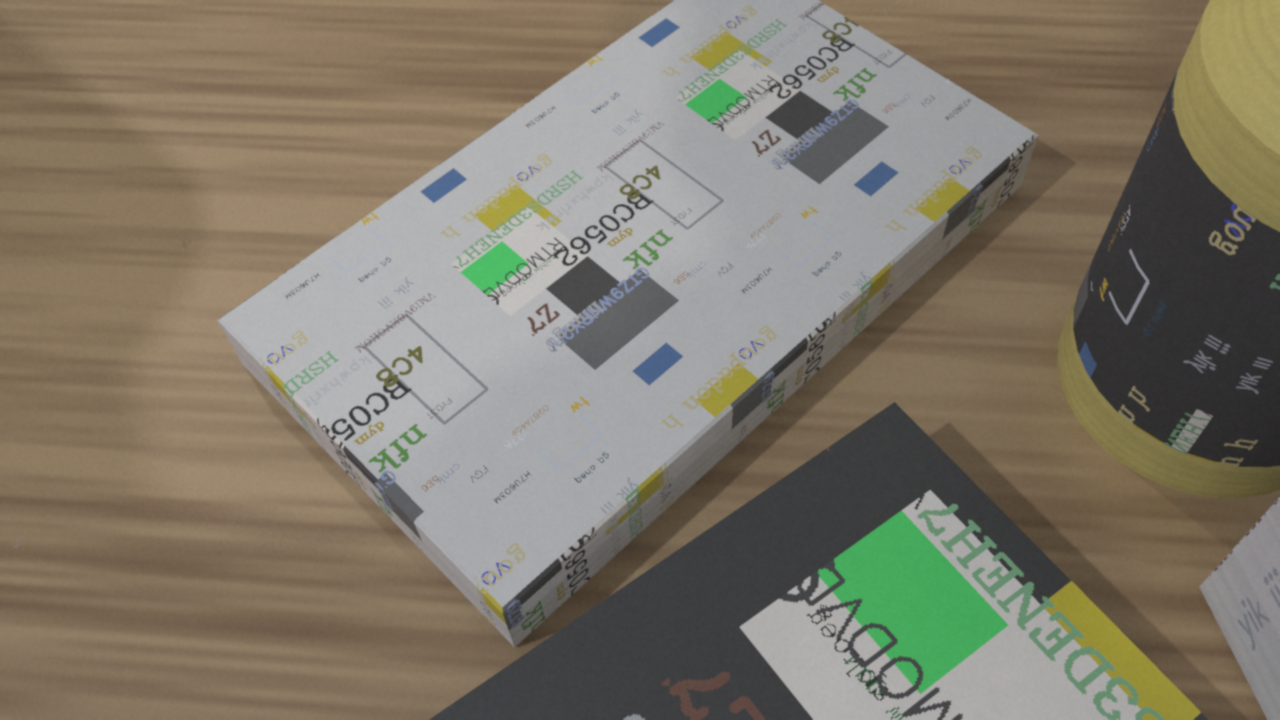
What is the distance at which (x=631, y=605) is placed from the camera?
0.803ft

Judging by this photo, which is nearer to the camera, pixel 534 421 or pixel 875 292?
pixel 534 421

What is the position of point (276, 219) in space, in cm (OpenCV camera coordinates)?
(-9.9, -3.8, 33.2)

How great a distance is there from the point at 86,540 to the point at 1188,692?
0.805 ft

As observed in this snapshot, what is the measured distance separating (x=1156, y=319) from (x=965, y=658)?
0.079m

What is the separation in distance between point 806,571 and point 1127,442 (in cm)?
8.6

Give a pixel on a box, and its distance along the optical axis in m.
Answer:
(623, 284), 0.290 m

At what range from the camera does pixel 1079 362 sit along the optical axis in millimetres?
282

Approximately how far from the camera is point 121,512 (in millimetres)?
285

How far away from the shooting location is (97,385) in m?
0.305

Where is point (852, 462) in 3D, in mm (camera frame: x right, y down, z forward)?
(46, 22, 261)

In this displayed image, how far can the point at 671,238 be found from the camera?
0.297 meters

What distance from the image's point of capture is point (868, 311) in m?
0.299

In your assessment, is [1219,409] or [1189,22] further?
[1189,22]

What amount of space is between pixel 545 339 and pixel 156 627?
10.7 centimetres

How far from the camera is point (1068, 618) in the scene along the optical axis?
0.240 m

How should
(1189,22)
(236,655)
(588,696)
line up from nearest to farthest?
(588,696)
(236,655)
(1189,22)

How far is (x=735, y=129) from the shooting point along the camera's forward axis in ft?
1.035
